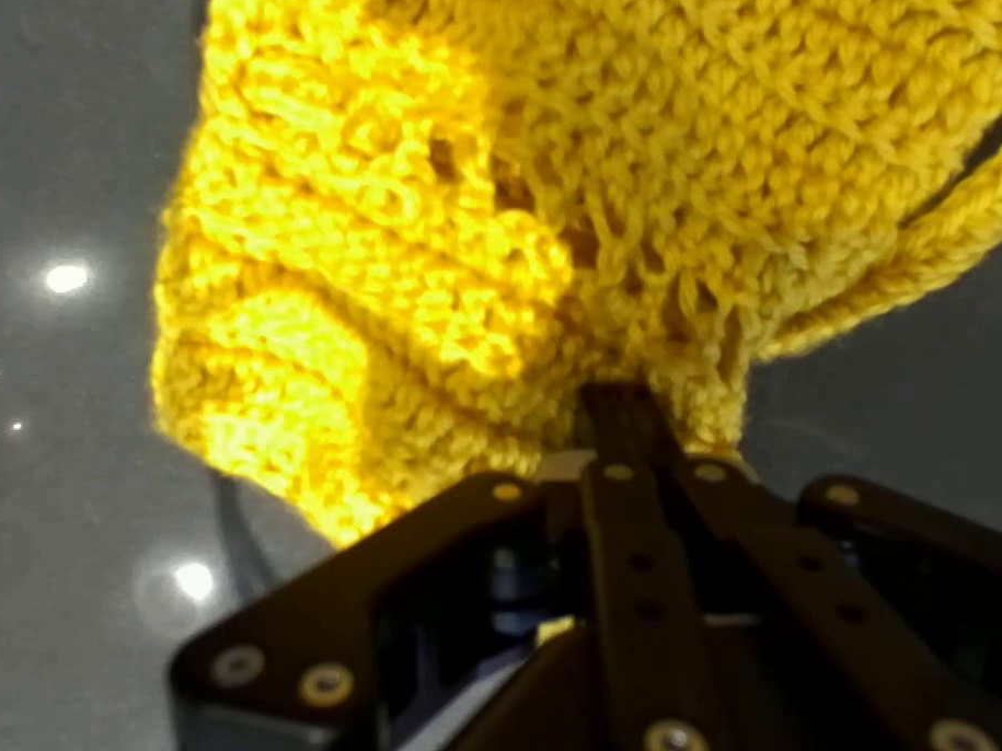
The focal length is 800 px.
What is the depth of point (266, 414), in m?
0.176
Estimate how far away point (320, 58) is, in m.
0.162
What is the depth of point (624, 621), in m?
0.086
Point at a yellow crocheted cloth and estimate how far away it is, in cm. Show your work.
Position in the image: (556, 174)
Edge pixels: (163, 253), (982, 253)
Size in pixels = 982 - 163 = 819 px
Physical size ~ 16.9 cm
Distance = focal length * physical size / size in pixels = 800 * 16.9 / 819 = 16.5 cm
